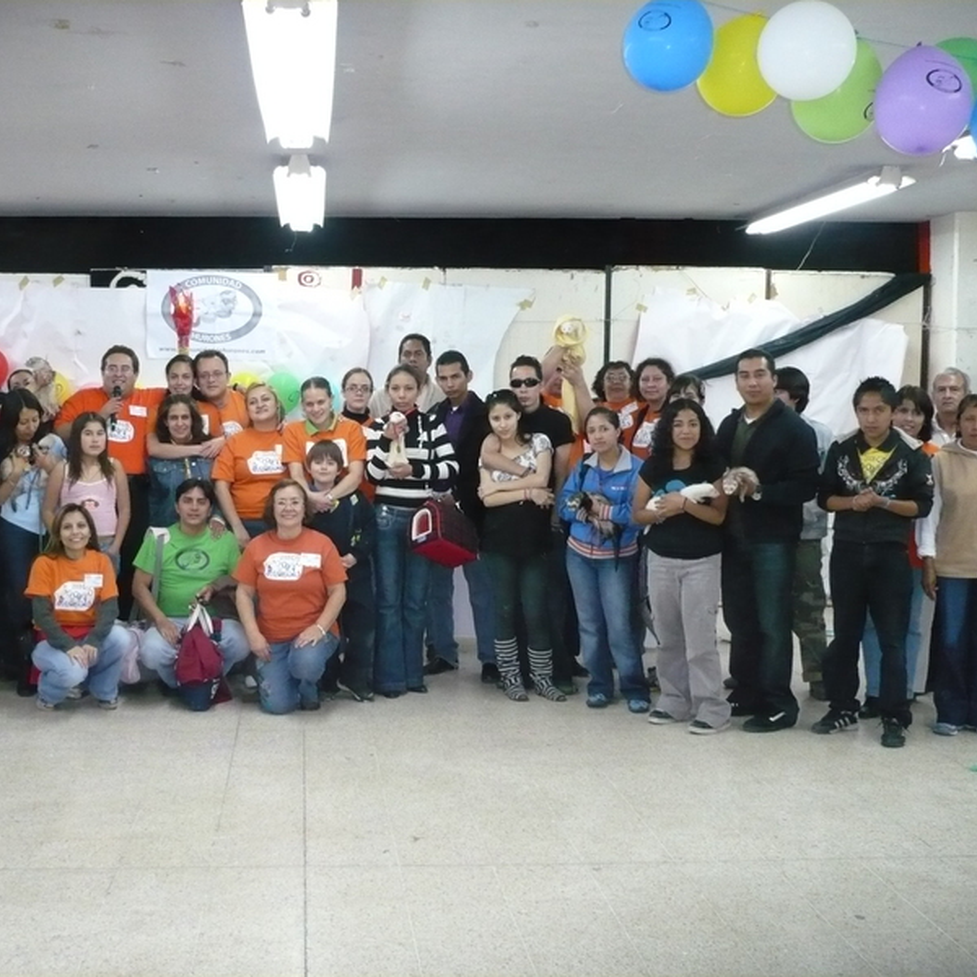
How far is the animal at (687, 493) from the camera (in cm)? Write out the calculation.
Edge pixels: (646, 505), (719, 493)
Real span ≈ 33.4 cm
Span in the image = √((719 − 646)² + (505 − 493)²) = 74 px
Focal length ≈ 1320 px
Depth = focal length × real span / span in the image = 1320 × 33.4 / 74 = 595.8 cm
